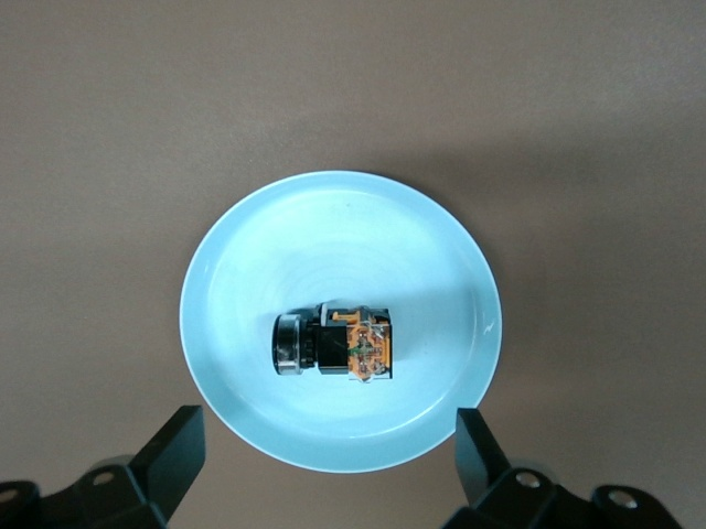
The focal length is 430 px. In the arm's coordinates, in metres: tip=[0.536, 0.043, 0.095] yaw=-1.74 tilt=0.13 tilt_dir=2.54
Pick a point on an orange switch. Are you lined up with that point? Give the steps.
Orange switch: pixel (337, 344)
Where the gripper would land: (344, 355)
Error right in the picture ≈ -0.004 m
Error up in the picture ≈ 0.006 m
Picture right, in the arm's axes = (cos(yaw), sin(yaw)) = (cos(-1.74), sin(-1.74)) = (-0.168, -0.986)
Picture up, in the arm's axes = (-sin(yaw), cos(yaw)) = (0.986, -0.168)
Move = error right · picture right + error up · picture up = -0.004 · (-0.168, -0.986) + 0.006 · (0.986, -0.168) = (0.007, 0.003) m
New position = tip + move = (0.536, 0.043) + (0.007, 0.003) = (0.543, 0.046) m
Length of the move = √(0.007² + 0.003²) = 0.008 m
Lined up (within 0.02 m)? 0.008 < 0.02, so yes
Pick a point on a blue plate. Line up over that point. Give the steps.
Blue plate: pixel (232, 265)
Where the gripper would land: (344, 355)
Error right in the picture ≈ -0.069 m
Error up in the picture ≈ 0.046 m
Picture right, in the arm's axes = (cos(yaw), sin(yaw)) = (cos(-1.74), sin(-1.74)) = (-0.168, -0.986)
Picture up, in the arm's axes = (-sin(yaw), cos(yaw)) = (0.986, -0.168)
Move = error right · picture right + error up · picture up = -0.069 · (-0.168, -0.986) + 0.046 · (0.986, -0.168) = (0.057, 0.060) m
New position = tip + move = (0.536, 0.043) + (0.057, 0.060) = (0.593, 0.103) m
Length of the move = √(0.057² + 0.060²) = 0.083 m
Lined up before moving (within 0.02 m)? 0.083 ≥ 0.02, so no
